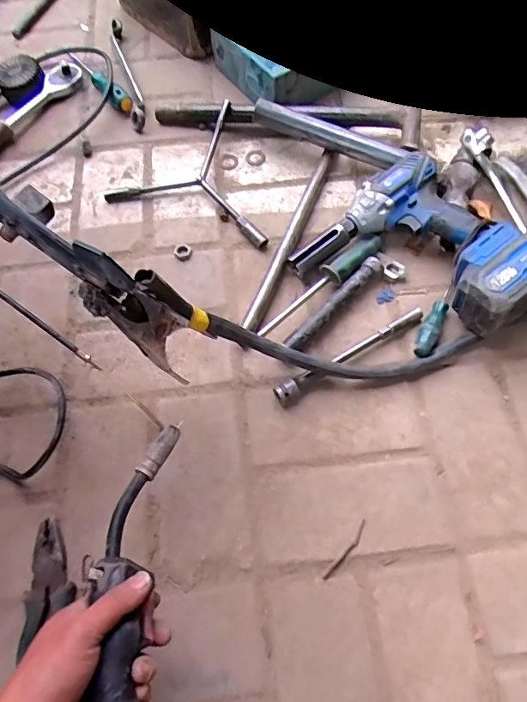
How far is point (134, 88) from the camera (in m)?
0.761
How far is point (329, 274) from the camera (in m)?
0.573
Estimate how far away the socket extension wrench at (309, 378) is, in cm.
55.7
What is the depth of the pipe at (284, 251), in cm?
62.6
